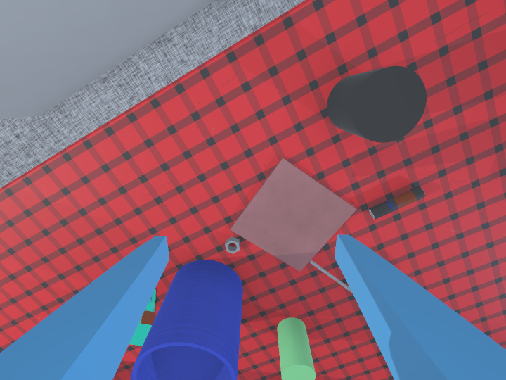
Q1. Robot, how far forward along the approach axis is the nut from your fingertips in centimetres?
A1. Approx. 7.7 cm

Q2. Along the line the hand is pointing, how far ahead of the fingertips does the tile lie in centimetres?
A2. Approx. 7.7 cm

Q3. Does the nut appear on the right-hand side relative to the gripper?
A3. No

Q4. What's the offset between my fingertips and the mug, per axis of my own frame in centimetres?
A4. 3.8 cm to the left, 6.8 cm down, 0.9 cm forward

